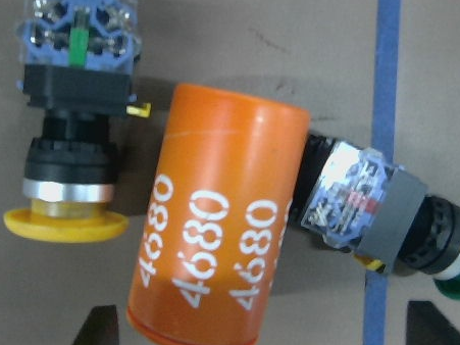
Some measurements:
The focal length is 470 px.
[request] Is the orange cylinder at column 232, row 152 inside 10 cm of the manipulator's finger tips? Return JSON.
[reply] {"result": true}
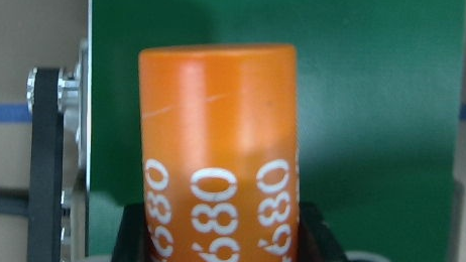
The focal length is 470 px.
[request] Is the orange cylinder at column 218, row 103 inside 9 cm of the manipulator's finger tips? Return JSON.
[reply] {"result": true}
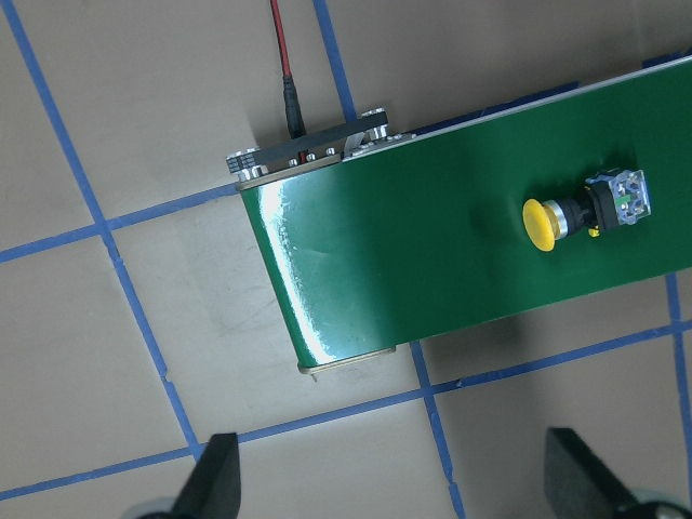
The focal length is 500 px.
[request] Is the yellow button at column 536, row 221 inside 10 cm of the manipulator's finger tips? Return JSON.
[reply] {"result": false}
